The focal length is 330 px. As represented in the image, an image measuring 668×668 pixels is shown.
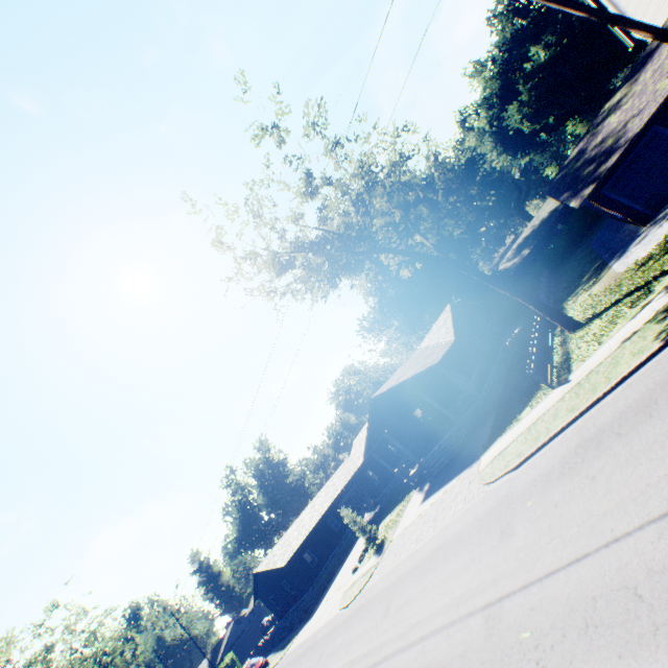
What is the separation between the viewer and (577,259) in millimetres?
30969

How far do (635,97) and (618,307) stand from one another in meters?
13.4

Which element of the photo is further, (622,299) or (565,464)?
(622,299)

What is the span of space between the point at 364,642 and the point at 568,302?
2291 centimetres

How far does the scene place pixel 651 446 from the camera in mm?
7109

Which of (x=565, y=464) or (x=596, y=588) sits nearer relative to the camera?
(x=596, y=588)

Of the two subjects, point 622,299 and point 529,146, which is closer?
point 622,299

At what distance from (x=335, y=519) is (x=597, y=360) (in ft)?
124

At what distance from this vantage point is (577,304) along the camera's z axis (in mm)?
20281

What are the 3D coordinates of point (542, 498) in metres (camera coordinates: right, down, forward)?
(5.93, 4.68, 9.52)

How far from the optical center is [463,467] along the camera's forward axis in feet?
61.0

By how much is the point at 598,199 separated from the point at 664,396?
53.4 feet

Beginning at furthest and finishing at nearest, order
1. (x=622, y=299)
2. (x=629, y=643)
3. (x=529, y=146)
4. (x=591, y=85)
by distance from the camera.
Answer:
(x=529, y=146) → (x=591, y=85) → (x=622, y=299) → (x=629, y=643)

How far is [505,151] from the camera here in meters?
51.9

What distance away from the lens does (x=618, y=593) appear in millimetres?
5570

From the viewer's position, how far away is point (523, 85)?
42.9 metres

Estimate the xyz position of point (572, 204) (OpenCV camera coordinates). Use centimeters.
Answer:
(1383, -754, 1938)

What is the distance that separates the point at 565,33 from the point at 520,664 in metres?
62.5

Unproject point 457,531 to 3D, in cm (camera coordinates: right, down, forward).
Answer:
(490, 784, 1324)

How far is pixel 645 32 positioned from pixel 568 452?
10904 millimetres

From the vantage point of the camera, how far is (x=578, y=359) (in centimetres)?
1405

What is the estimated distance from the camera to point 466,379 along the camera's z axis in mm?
26547

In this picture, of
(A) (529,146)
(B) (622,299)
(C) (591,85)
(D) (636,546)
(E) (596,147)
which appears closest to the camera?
(D) (636,546)
